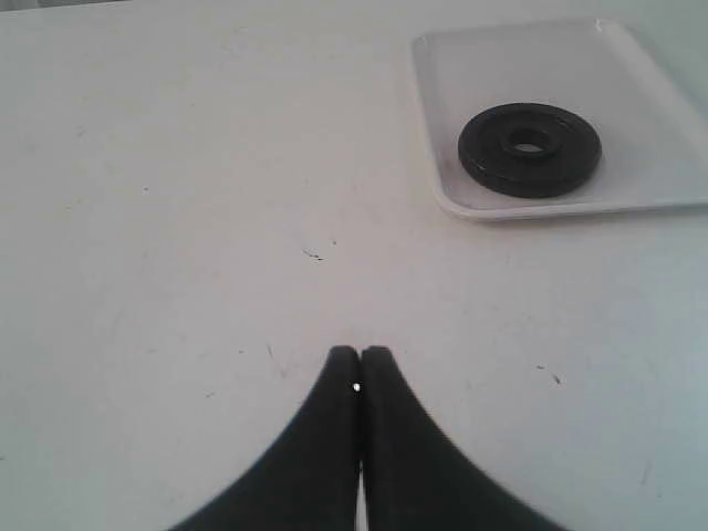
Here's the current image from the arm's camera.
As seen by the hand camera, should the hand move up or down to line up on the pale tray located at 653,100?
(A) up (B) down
(A)
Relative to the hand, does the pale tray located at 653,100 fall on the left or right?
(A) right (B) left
(A)
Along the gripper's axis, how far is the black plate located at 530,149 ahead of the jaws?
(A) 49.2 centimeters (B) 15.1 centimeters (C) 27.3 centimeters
(C)
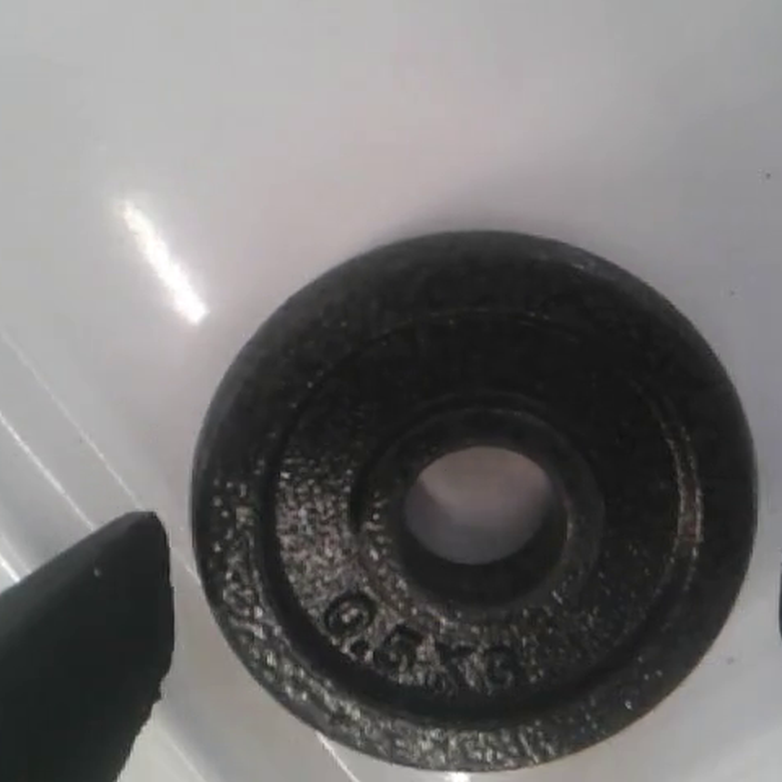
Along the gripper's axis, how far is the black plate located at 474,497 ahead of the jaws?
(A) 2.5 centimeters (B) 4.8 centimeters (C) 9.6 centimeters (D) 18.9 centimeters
(A)
